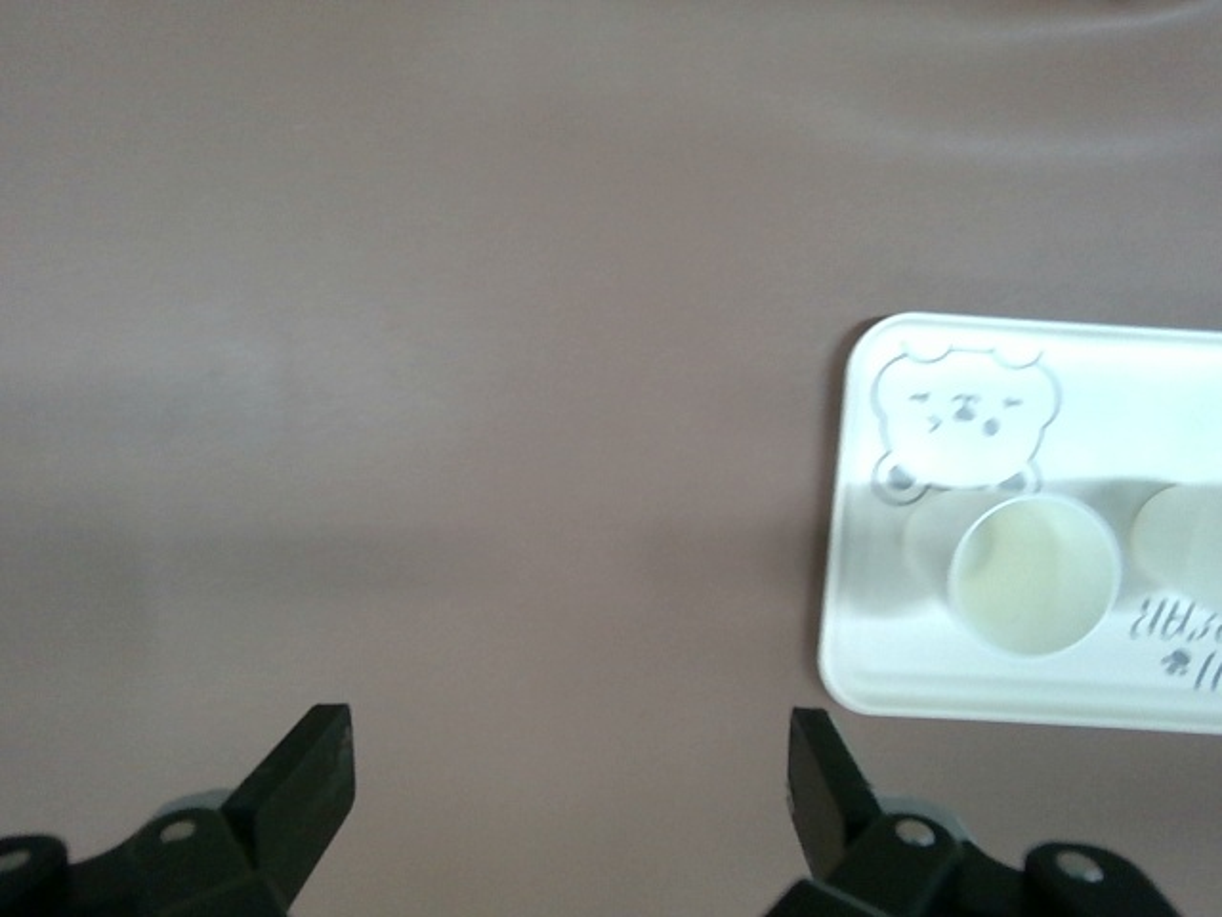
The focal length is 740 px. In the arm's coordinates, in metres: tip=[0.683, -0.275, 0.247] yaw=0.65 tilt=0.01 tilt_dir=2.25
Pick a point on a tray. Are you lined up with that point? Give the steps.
Tray: pixel (1100, 415)
Spot straight below the gripper: (599, 541)
Offset right in the image: about 0.276 m
Offset up in the image: about 0.066 m
Image right, in the arm's axes = (cos(yaw), sin(yaw)) = (cos(0.65), sin(0.65)) = (0.796, 0.605)
Image up, in the arm's axes = (-sin(yaw), cos(yaw)) = (-0.605, 0.796)
Move = offset right * image right + offset up * image up = 0.276 * (0.796, 0.605) + 0.066 * (-0.605, 0.796) = (0.180, 0.220) m
Goal = tip + move = (0.683, -0.275) + (0.180, 0.220) = (0.863, -0.055) m
Length of the move = sqrt(0.180^2 + 0.220^2) = 0.284 m
Lined up (within 0.02 m)? 0.284 >= 0.02, so no
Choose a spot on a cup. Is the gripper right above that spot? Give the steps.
Cup: pixel (1028, 568)
Spot straight below the gripper: (599, 541)
Offset right in the image: about 0.227 m
Offset up in the image: about -0.014 m
Image right, in the arm's axes = (cos(yaw), sin(yaw)) = (cos(0.65), sin(0.65)) = (0.796, 0.605)
Image up, in the arm's axes = (-sin(yaw), cos(yaw)) = (-0.605, 0.796)
Move = offset right * image right + offset up * image up = 0.227 * (0.796, 0.605) + (-0.014) * (-0.605, 0.796) = (0.189, 0.126) m
Goal = tip + move = (0.683, -0.275) + (0.189, 0.126) = (0.872, -0.149) m
Length of the move = sqrt(0.189^2 + 0.126^2) = 0.227 m
Lined up (within 0.02 m)? 0.227 >= 0.02, so no
